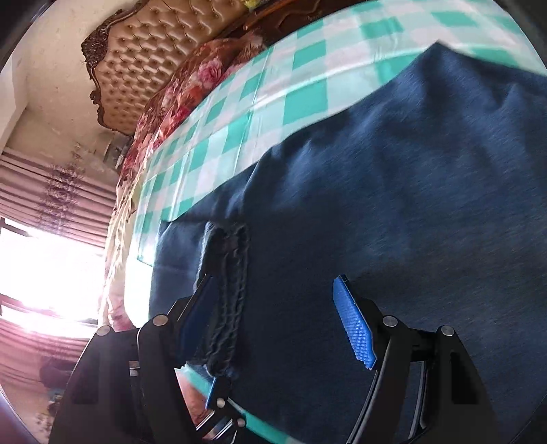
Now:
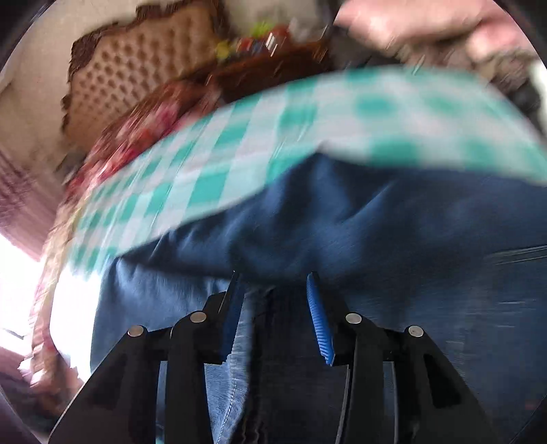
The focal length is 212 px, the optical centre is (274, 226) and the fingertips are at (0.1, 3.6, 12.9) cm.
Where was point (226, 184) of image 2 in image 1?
[328, 94]
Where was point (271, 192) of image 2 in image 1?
[403, 84]
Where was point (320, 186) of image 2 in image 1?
[455, 78]
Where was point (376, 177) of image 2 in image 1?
[501, 74]
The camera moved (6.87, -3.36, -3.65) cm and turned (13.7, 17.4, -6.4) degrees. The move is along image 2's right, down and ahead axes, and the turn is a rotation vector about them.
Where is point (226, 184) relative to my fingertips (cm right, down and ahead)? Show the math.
Same point in image 1: (328, 94)
Lens distortion: too large to triangulate
Depth ≈ 26.2 cm
Right of the camera ≈ -6.2 cm
Down from the camera ≈ -5.4 cm
Offset = (right, down, depth) − fingertips = (-6.2, -5.4, 26.2) − (0.1, 3.6, 12.9) = (-6.3, -9.0, 13.3) cm
If I closed now, would that point be between the fingertips? no
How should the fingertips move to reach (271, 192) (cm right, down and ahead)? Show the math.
Same point in image 1: (403, 84)
Lens distortion: too large to triangulate
Depth ≈ 19.1 cm
Right of the camera = (x − centre x) × depth ÷ focal length = (271 − 274) × 19.1 ÷ 212 = -0.3 cm
Down from the camera = (y − centre y) × depth ÷ focal length = (192 − 226) × 19.1 ÷ 212 = -3.1 cm
Offset = (right, down, depth) − fingertips = (-0.3, -3.1, 19.1) − (0.1, 3.6, 12.9) = (-0.4, -6.7, 6.2) cm
If I closed now, would that point be between the fingertips? no
